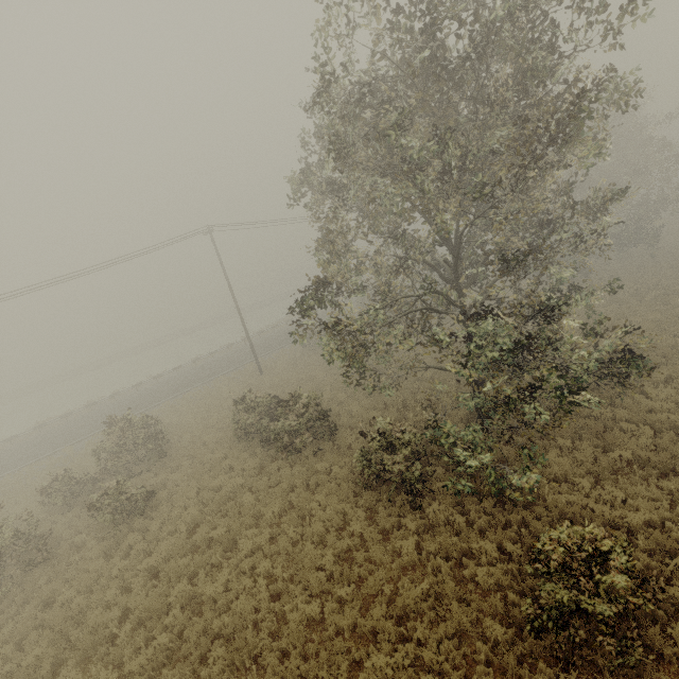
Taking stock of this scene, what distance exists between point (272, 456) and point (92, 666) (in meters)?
8.88

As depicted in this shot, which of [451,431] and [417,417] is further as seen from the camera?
[417,417]

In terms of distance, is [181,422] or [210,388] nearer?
[181,422]

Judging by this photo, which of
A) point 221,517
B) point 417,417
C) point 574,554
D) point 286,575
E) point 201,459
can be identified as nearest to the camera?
point 574,554

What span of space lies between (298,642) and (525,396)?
8.42 m

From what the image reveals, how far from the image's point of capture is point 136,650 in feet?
30.6

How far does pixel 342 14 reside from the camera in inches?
275

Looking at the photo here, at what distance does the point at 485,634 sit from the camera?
24.7 ft

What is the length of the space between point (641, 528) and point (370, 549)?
7.12 m

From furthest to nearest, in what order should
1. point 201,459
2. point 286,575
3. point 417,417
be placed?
1. point 201,459
2. point 417,417
3. point 286,575

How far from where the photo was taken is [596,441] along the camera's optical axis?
11.5 m

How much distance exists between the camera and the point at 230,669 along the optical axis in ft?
27.0

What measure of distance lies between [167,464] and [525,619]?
1739 cm

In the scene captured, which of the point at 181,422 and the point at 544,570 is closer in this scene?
the point at 544,570

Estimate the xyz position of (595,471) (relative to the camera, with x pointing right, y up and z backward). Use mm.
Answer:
(8036, -4143, -10648)

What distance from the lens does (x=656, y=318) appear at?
18281 mm

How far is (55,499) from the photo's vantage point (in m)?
16.0

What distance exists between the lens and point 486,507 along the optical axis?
34.7ft

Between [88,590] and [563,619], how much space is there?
47.7ft

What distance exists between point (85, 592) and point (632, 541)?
664 inches

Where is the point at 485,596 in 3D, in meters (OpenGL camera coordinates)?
(3.56, -6.28, -8.28)
